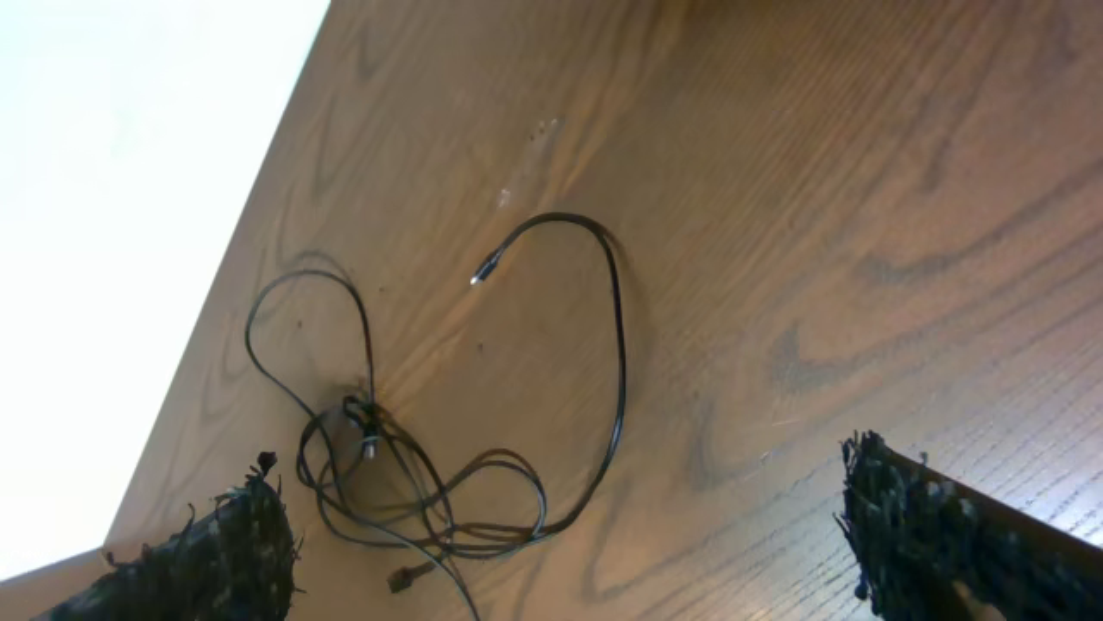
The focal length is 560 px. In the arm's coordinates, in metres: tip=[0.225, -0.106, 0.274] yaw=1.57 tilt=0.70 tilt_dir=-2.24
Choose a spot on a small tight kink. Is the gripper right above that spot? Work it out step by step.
Small tight kink: at (492, 540)
Spot straight below the gripper: (811, 360)
Error right in the image ≈ -0.253 m
Error up in the image ≈ -0.177 m
Image right, in the arm's axes = (cos(yaw), sin(yaw)) = (cos(1.57), sin(1.57)) = (0.001, 1.000)
Image up, in the arm's axes = (-sin(yaw), cos(yaw)) = (-1.000, 0.001)
Move = error right × image right + error up × image up = -0.253 × (0.001, 1.000) + (-0.177) × (-1.000, 0.001) = (0.177, -0.253) m
Goal = tip + move = (0.225, -0.106) + (0.177, -0.253) = (0.402, -0.359) m
Length of the move = √(0.177² + (-0.253)²) = 0.309 m
Lined up (within 0.02 m)? 0.309 ≥ 0.02, so no
